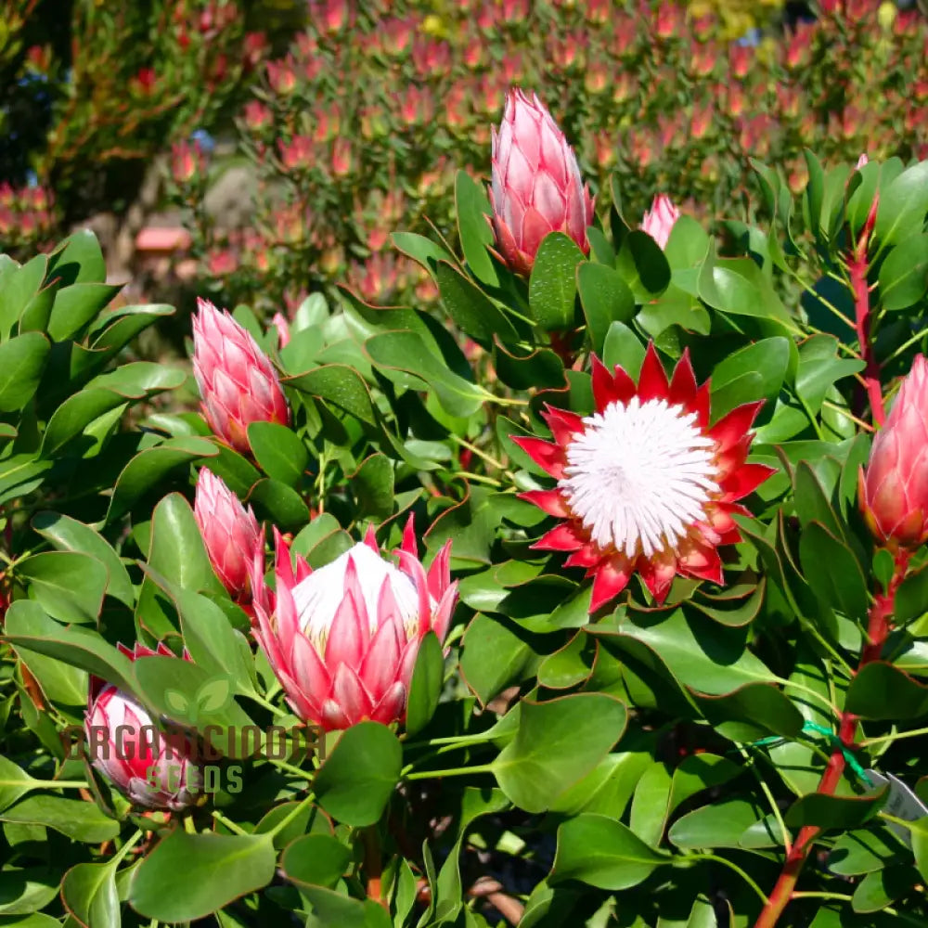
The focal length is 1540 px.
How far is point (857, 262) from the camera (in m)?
1.005
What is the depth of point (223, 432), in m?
1.017
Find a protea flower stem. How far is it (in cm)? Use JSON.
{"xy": [864, 316], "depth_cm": 99.1}
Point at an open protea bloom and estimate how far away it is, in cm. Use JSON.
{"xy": [645, 479], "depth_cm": 81.7}
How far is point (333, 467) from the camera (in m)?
1.086
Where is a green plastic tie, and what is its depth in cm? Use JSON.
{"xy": [831, 741], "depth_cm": 82.9}
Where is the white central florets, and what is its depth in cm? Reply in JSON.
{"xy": [639, 476], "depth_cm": 81.7}
